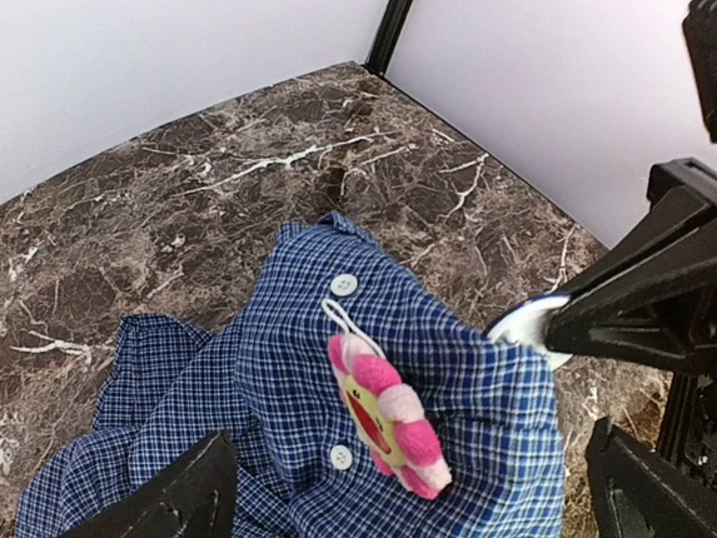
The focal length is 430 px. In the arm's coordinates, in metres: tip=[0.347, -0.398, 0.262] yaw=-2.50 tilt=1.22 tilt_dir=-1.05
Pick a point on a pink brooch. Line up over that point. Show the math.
Pink brooch: pixel (384, 407)
Where the gripper would land: (300, 532)
Offset right in the image ≈ 0.003 m
Offset up in the image ≈ 0.026 m
Image right, in the arm's axes = (cos(yaw), sin(yaw)) = (cos(-2.50), sin(-2.50)) = (-0.801, -0.598)
Image up, in the arm's axes = (-sin(yaw), cos(yaw)) = (0.598, -0.801)
Move = offset right × image right + offset up × image up = 0.003 × (-0.801, -0.598) + 0.026 × (0.598, -0.801) = (0.013, -0.023) m
New position = tip + move = (0.347, -0.398) + (0.013, -0.023) = (0.360, -0.421) m
Length of the move = √(0.013² + (-0.023)²) = 0.026 m
Lined up before the move (within 0.02 m)? 0.026 ≥ 0.02, so no
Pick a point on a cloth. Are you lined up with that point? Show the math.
Cloth: pixel (257, 380)
Where the gripper would land: (300, 532)
Offset right in the image ≈ -0.042 m
Offset up in the image ≈ 0.070 m
Image right, in the arm's axes = (cos(yaw), sin(yaw)) = (cos(-2.50), sin(-2.50)) = (-0.801, -0.598)
Image up, in the arm's axes = (-sin(yaw), cos(yaw)) = (0.598, -0.801)
Move = offset right × image right + offset up × image up = -0.042 × (-0.801, -0.598) + 0.070 × (0.598, -0.801) = (0.076, -0.031) m
New position = tip + move = (0.347, -0.398) + (0.076, -0.031) = (0.423, -0.429) m
Length of the move = √(0.076² + (-0.031)²) = 0.082 m
Lined up (within 0.02 m)? 0.082 ≥ 0.02, so no
